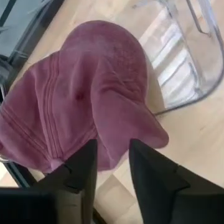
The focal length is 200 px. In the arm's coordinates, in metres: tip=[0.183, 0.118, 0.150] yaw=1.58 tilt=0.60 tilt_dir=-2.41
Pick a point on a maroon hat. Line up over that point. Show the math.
Maroon hat: at (75, 99)
Going straight down, the gripper lands at: (126, 144)
Error right in the image: about -0.050 m
Error up in the image: about 0.038 m
Image right, in the arm's axes = (cos(yaw), sin(yaw)) = (cos(1.58), sin(1.58)) = (-0.009, 1.000)
Image up, in the arm's axes = (-sin(yaw), cos(yaw)) = (-1.000, -0.009)
Move = error right * image right + error up * image up = -0.050 * (-0.009, 1.000) + 0.038 * (-1.000, -0.009) = (-0.038, -0.050) m
New position = tip + move = (0.183, 0.118) + (-0.038, -0.050) = (0.145, 0.068) m
Length of the move = sqrt((-0.038)^2 + (-0.050)^2) = 0.063 m
Lined up to begin with (within 0.02 m)? 0.063 >= 0.02, so no
